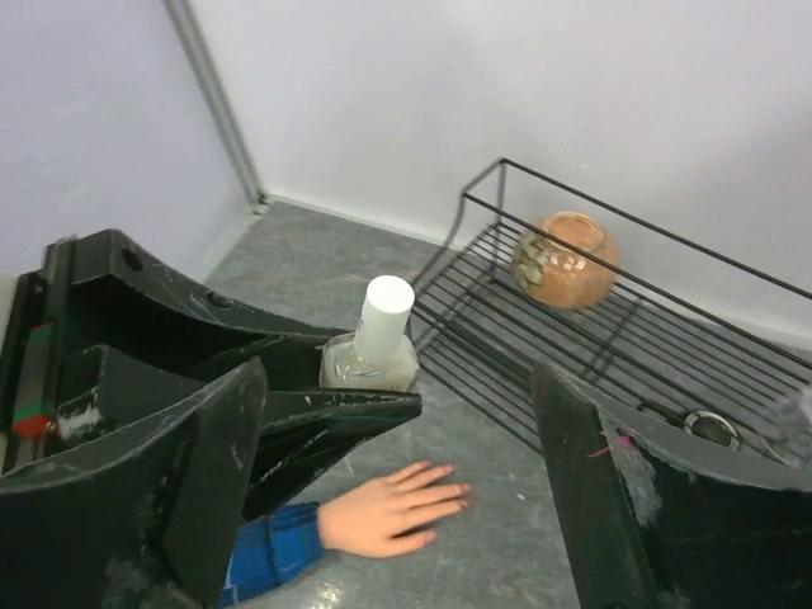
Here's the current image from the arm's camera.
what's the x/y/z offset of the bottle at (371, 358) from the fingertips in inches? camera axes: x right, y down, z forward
-0.4, -0.1, 1.1

